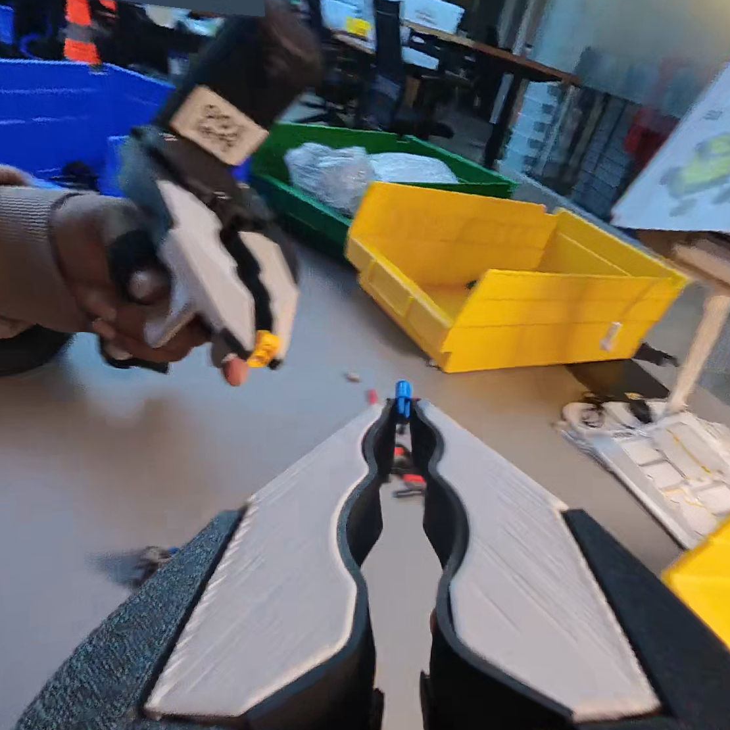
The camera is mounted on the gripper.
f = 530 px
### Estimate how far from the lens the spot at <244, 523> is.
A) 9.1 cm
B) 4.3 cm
A) 9.1 cm

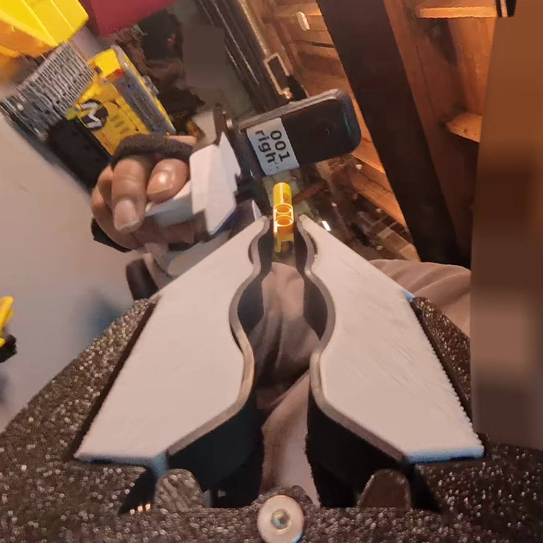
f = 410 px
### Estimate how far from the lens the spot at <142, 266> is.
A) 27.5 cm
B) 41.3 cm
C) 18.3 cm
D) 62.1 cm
B) 41.3 cm

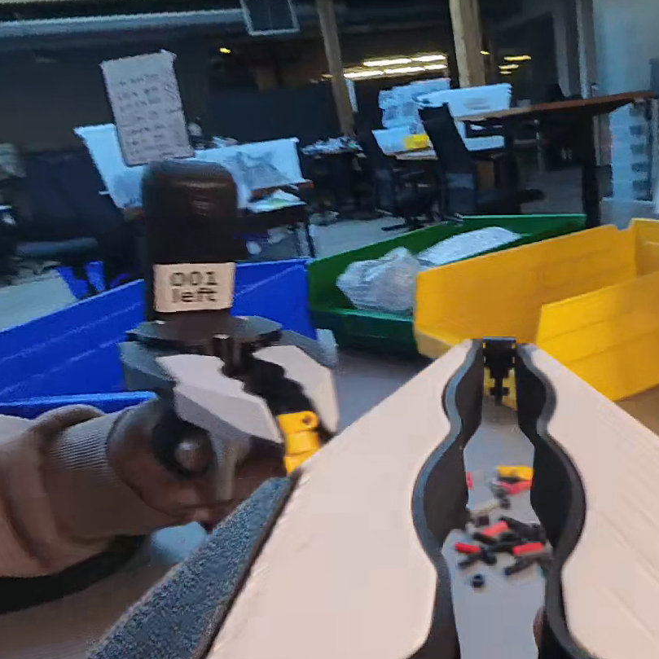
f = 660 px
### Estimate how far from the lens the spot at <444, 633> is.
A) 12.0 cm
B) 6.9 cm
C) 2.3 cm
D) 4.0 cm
B) 6.9 cm

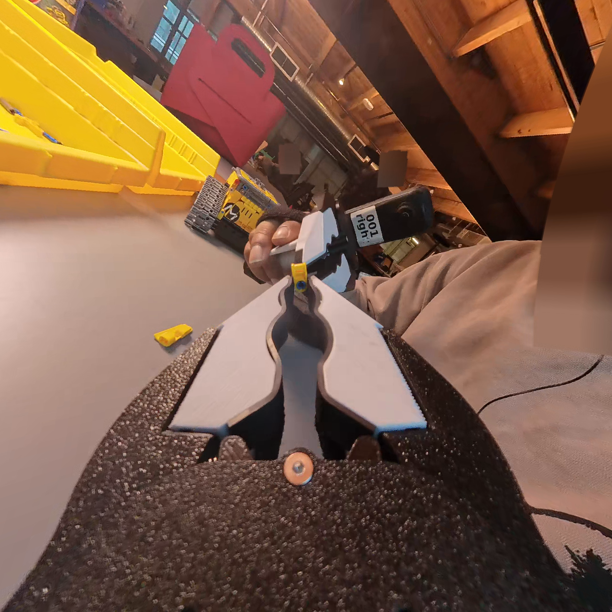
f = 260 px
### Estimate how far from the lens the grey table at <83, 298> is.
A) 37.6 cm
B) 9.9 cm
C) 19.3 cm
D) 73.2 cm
C) 19.3 cm

